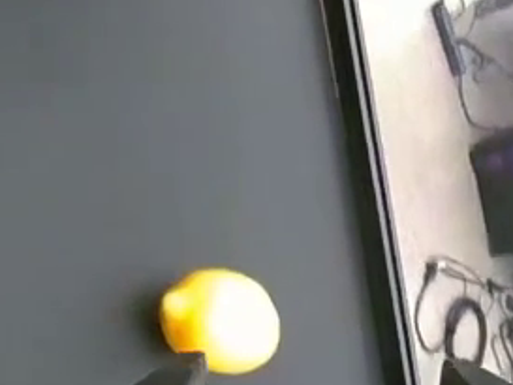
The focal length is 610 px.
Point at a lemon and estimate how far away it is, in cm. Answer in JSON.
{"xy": [220, 323], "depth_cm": 30.1}
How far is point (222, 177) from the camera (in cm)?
37.2
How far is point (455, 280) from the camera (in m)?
2.211
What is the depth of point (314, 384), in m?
0.410
